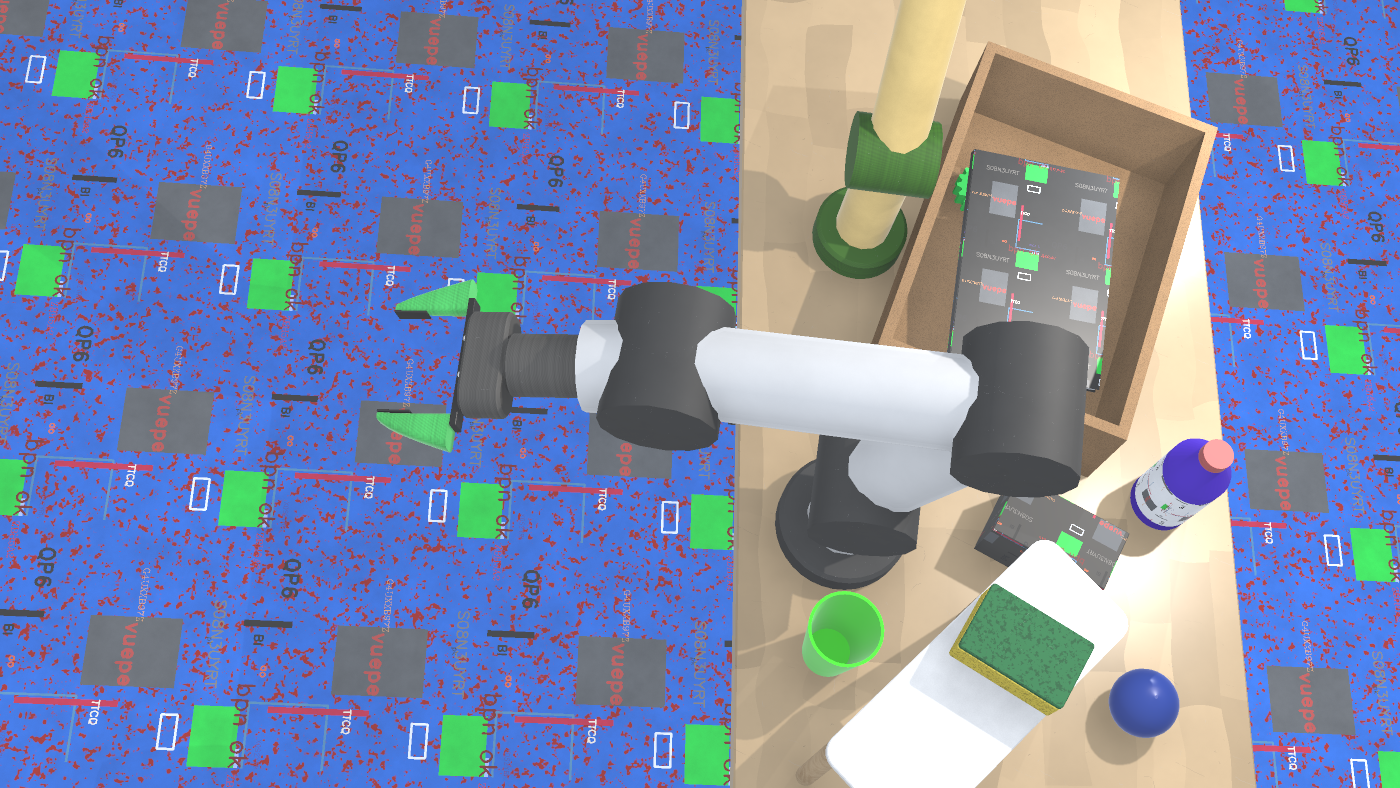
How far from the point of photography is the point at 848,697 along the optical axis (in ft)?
5.230

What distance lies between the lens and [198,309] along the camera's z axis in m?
2.480

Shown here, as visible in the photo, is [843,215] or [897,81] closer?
[897,81]

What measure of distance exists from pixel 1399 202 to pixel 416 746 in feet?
6.071

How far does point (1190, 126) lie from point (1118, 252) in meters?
0.157

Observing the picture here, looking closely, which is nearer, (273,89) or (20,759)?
(20,759)

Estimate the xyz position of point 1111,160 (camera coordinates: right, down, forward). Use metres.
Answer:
(0.463, -0.263, 1.829)

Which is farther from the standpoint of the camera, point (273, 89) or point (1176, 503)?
point (273, 89)

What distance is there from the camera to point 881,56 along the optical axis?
1.858 m

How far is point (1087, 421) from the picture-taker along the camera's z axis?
1.592 m

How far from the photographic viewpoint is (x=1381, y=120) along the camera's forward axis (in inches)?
111.05

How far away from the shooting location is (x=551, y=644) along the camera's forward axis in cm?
235.4

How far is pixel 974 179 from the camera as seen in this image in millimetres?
1716

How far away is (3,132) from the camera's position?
8.369 ft

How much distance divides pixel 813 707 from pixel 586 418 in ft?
3.202

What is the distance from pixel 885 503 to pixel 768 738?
28.3cm

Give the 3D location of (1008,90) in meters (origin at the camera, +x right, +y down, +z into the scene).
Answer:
(0.338, -0.333, 1.783)
